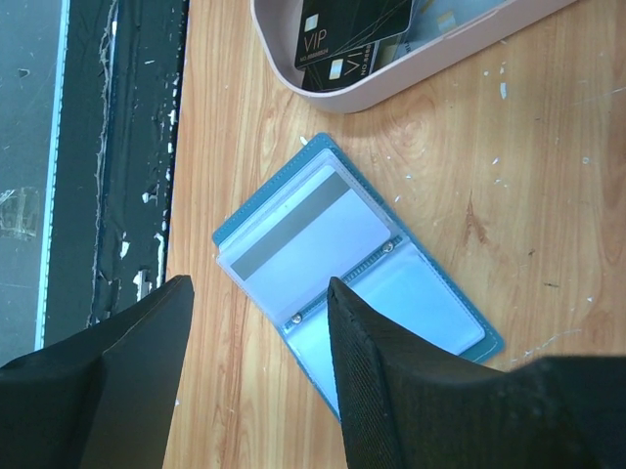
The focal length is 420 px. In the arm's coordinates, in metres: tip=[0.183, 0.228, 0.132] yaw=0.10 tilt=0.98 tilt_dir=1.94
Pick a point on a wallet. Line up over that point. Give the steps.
Wallet: pixel (314, 230)
Spot straight below the gripper: (334, 274)
Error right in the image ~ -0.006 m
Error up in the image ~ 0.026 m
Image right, in the arm's axes = (cos(yaw), sin(yaw)) = (cos(0.10), sin(0.10)) = (0.995, 0.100)
Image up, in the arm's axes = (-sin(yaw), cos(yaw)) = (-0.100, 0.995)
Move = error right * image right + error up * image up = -0.006 * (0.995, 0.100) + 0.026 * (-0.100, 0.995) = (-0.009, 0.025) m
New position = tip + move = (0.183, 0.228) + (-0.009, 0.025) = (0.174, 0.253) m
Length of the move = sqrt((-0.009)**2 + 0.025**2) = 0.027 m
Lined up before the move (within 0.02 m)? 0.027 >= 0.02, so no
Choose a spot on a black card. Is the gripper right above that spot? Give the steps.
Black card: pixel (343, 24)
Spot straight below the gripper: (334, 274)
Error right in the image ~ 0.014 m
Error up in the image ~ 0.141 m
Image right, in the arm's axes = (cos(yaw), sin(yaw)) = (cos(0.10), sin(0.10)) = (0.995, 0.100)
Image up, in the arm's axes = (-sin(yaw), cos(yaw)) = (-0.100, 0.995)
Move = error right * image right + error up * image up = 0.014 * (0.995, 0.100) + 0.141 * (-0.100, 0.995) = (0.000, 0.142) m
New position = tip + move = (0.183, 0.228) + (0.000, 0.142) = (0.183, 0.370) m
Length of the move = sqrt(0.000**2 + 0.142**2) = 0.142 m
Lined up (within 0.02 m)? 0.142 >= 0.02, so no
